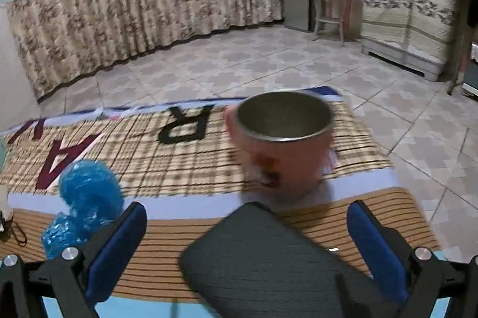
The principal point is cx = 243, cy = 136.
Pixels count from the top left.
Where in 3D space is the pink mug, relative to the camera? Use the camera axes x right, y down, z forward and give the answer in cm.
[2.3, 0.9, 15.8]

